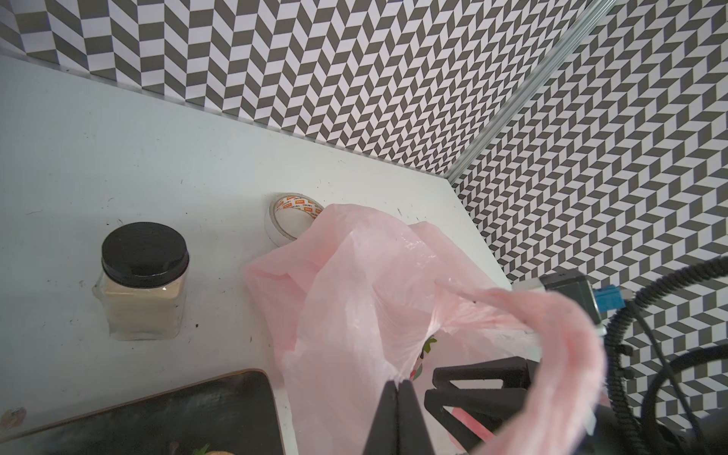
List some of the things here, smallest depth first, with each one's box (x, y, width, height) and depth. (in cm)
glass jar: [93, 222, 96, 118], 16.9 cm
black tray: [0, 370, 284, 85], 22.1 cm
tape roll: [264, 193, 59, 54], 34.5 cm

